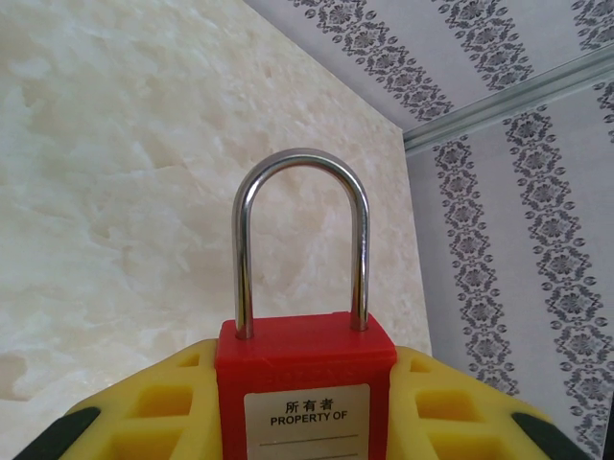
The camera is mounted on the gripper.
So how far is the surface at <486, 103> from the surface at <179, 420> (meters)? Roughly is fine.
0.76m.
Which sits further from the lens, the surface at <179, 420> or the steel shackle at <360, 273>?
The steel shackle at <360, 273>.
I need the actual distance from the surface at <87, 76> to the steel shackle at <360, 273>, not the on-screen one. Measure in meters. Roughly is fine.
0.30m.
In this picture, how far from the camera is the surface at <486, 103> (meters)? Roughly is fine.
0.68m.
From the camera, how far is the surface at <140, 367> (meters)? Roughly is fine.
0.27m.
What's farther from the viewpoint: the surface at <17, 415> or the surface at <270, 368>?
The surface at <17, 415>.
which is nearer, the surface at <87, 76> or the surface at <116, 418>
The surface at <116, 418>.
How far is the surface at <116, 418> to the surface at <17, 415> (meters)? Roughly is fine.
0.21m.
